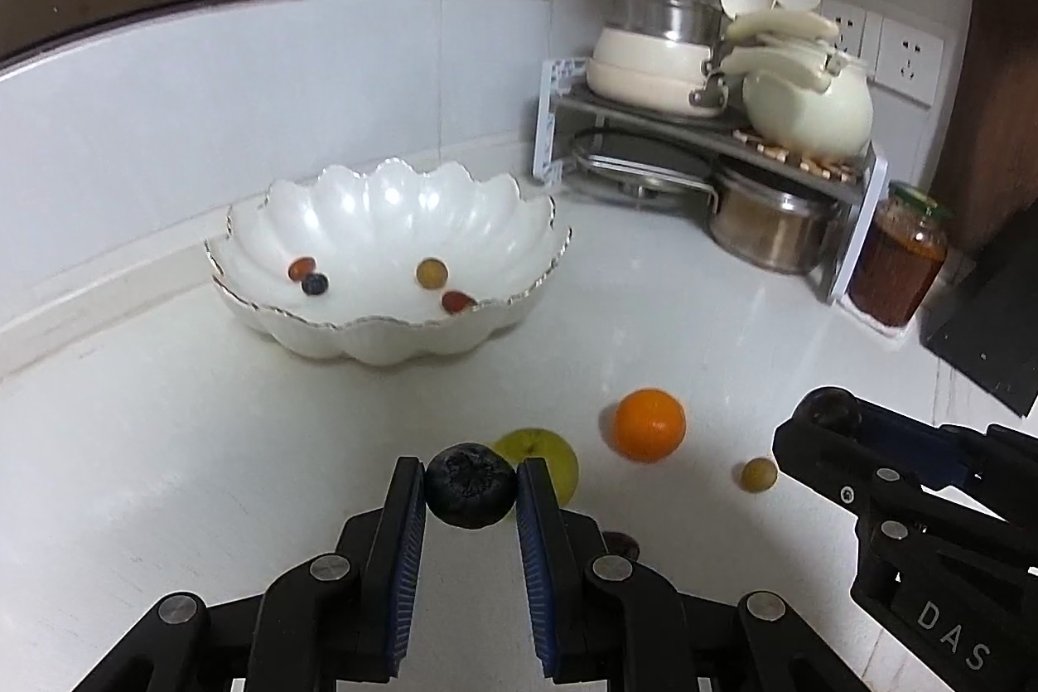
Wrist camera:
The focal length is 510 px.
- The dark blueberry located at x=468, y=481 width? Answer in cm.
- 2.2 centimetres
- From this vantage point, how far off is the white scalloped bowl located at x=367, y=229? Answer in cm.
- 48.7 centimetres
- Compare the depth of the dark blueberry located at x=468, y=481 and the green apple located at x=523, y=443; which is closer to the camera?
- The dark blueberry
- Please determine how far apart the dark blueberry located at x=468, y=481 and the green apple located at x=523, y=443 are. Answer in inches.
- 5.4 inches
